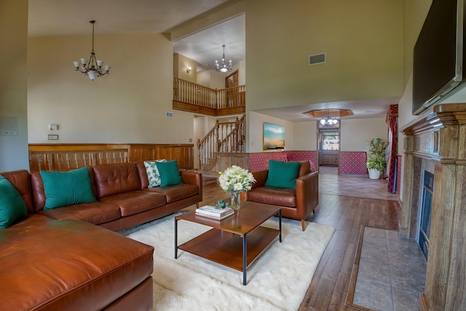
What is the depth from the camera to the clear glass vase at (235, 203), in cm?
249.8
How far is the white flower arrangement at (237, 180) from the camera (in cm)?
238.7
